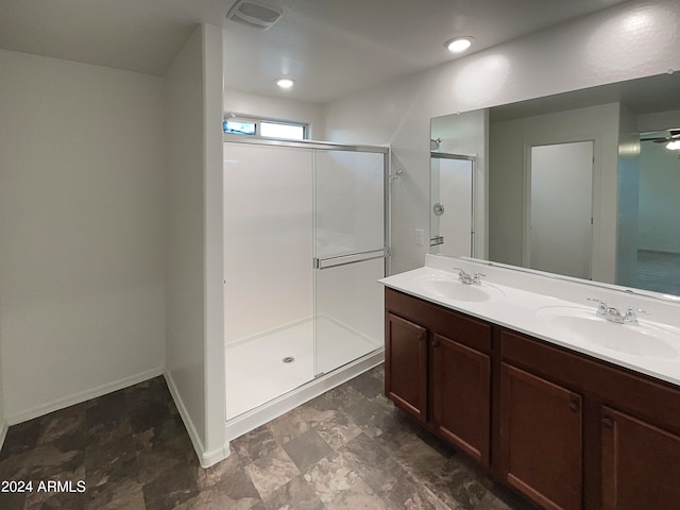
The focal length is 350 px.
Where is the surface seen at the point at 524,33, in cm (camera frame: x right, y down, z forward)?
(104, -125, 196)

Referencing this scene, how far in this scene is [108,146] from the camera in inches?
99.3

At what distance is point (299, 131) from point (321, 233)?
1.48 metres

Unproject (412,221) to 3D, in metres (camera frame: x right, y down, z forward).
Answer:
(0.59, -0.27, 2.82)

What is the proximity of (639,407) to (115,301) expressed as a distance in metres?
3.13

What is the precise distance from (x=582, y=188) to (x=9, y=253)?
353cm

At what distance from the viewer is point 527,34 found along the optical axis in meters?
1.97

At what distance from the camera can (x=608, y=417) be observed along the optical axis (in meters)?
1.29

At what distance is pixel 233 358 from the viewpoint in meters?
3.18

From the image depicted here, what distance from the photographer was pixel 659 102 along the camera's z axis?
163 centimetres

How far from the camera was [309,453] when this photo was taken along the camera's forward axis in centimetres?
202

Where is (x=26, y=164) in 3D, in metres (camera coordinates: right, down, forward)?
(-2.03, -0.59, 2.24)

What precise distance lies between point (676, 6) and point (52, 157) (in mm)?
3524

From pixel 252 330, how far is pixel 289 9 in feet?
9.13

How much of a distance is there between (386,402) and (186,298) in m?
1.57

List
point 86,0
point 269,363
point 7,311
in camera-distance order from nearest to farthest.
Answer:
1. point 86,0
2. point 7,311
3. point 269,363

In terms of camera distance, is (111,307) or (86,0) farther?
(111,307)

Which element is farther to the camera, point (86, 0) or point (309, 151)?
point (309, 151)

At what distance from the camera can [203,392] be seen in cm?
197

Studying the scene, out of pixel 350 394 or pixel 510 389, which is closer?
pixel 510 389

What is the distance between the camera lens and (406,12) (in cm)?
173

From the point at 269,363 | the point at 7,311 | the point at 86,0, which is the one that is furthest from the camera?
the point at 269,363

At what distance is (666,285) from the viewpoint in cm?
163
